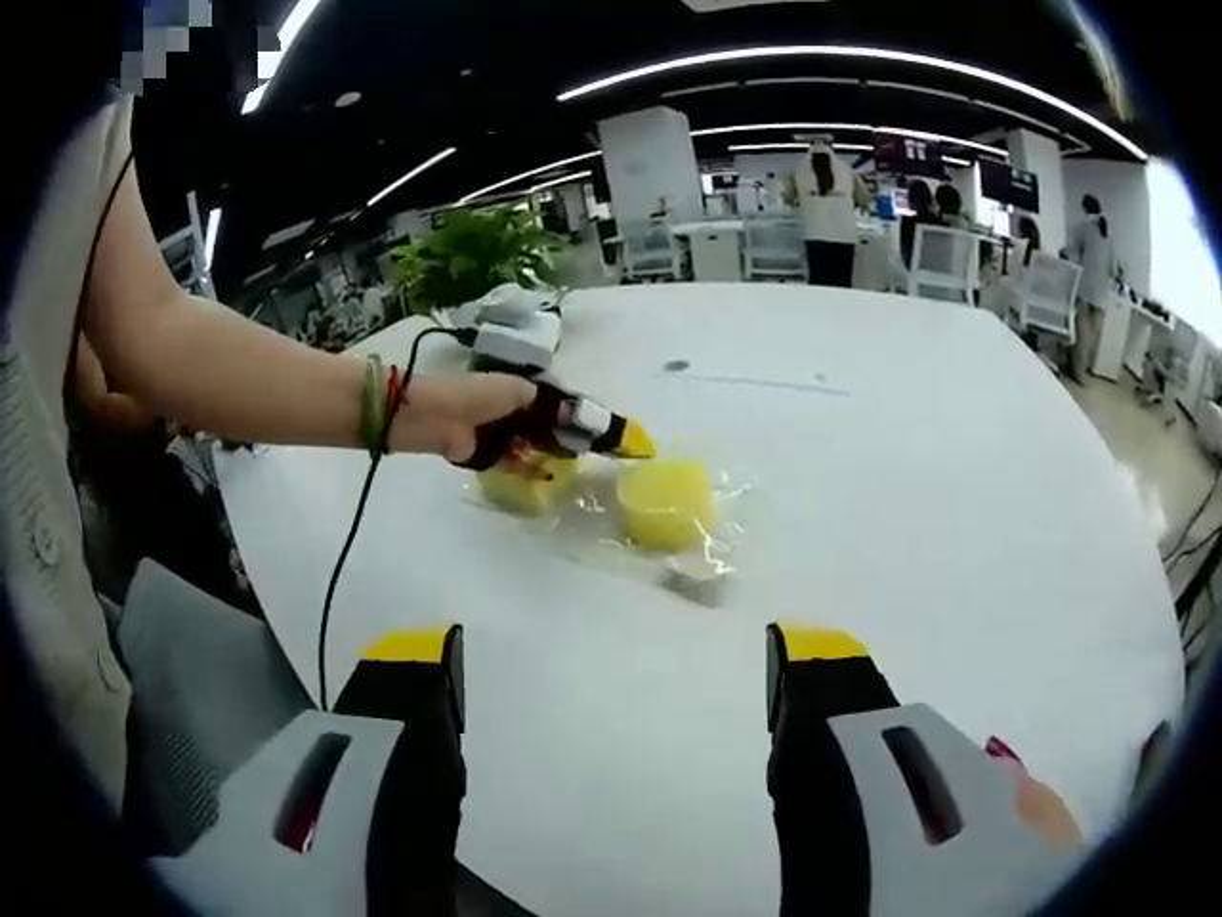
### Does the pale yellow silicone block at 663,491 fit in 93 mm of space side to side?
Yes

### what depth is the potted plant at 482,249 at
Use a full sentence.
Seen from the camera, the potted plant at 482,249 lies at a depth of 689 mm.

